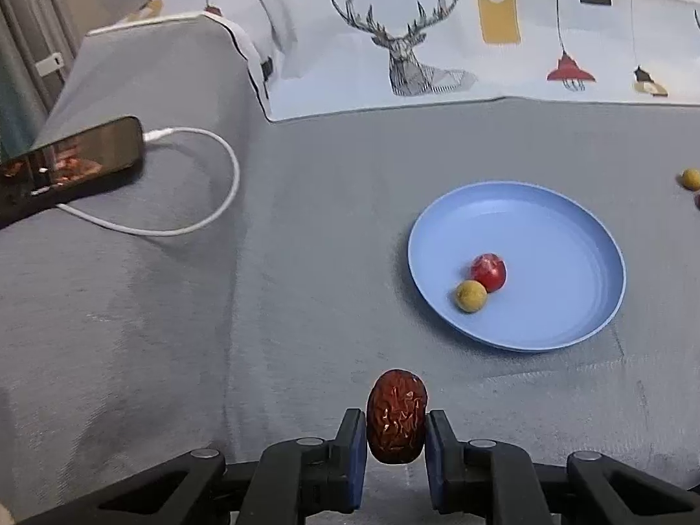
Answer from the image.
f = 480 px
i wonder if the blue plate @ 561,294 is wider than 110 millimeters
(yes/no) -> Yes
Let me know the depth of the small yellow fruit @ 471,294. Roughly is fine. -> 395 millimeters
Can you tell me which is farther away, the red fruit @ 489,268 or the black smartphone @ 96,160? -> The red fruit
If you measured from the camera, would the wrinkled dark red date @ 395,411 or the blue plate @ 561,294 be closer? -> The wrinkled dark red date
